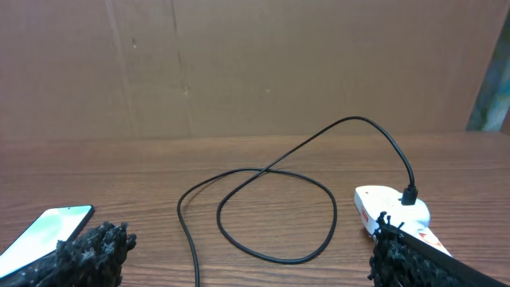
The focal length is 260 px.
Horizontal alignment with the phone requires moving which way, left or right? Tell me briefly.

That's left.

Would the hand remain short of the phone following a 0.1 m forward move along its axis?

yes

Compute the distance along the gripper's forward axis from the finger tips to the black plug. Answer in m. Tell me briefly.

Approx. 0.170 m.

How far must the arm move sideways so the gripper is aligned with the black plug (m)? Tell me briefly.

Approximately 0.178 m right.

